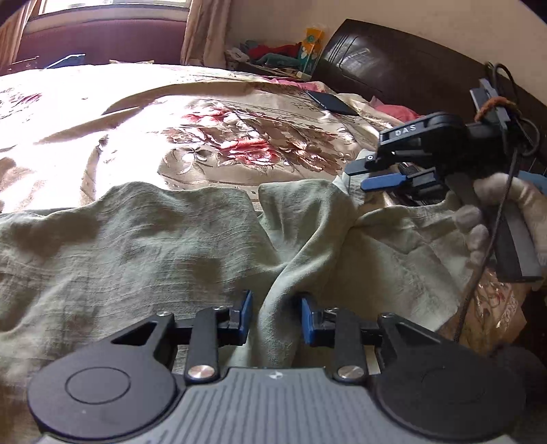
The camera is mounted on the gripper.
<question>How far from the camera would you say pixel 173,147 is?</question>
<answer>The z-distance from the camera to pixel 173,147 is 11.4 inches.</answer>
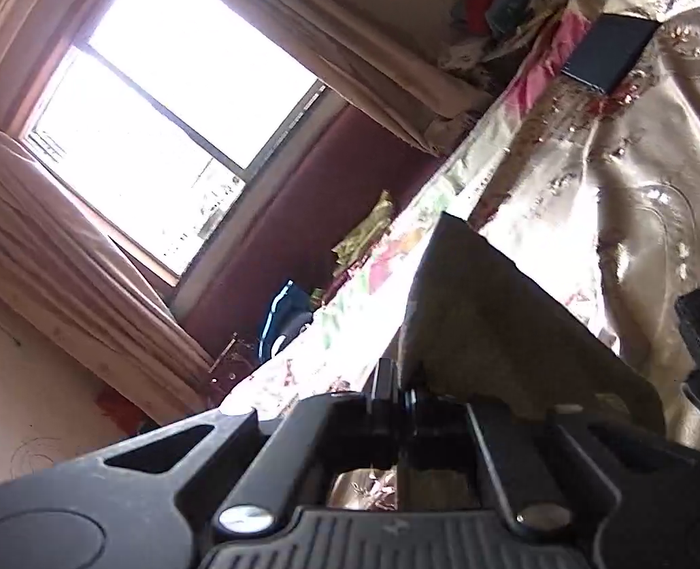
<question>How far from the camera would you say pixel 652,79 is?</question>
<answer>The z-distance from the camera to pixel 652,79 is 23.0 inches.</answer>
